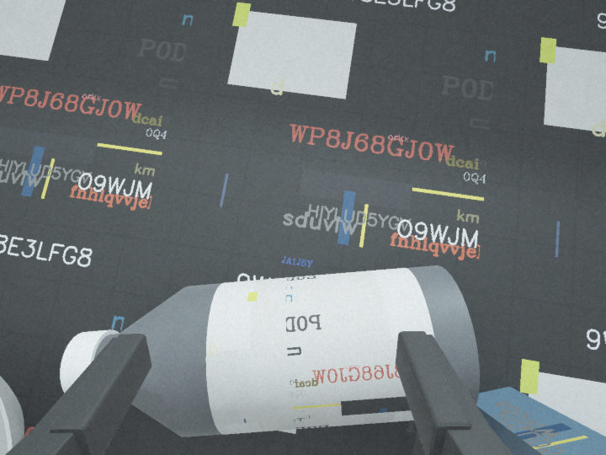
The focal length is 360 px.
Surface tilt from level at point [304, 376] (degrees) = 9 degrees
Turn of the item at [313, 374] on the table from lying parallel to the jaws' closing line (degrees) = 4 degrees
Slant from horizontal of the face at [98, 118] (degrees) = 0 degrees
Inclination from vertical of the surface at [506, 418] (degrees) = 0 degrees
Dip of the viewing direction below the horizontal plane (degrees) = 81 degrees
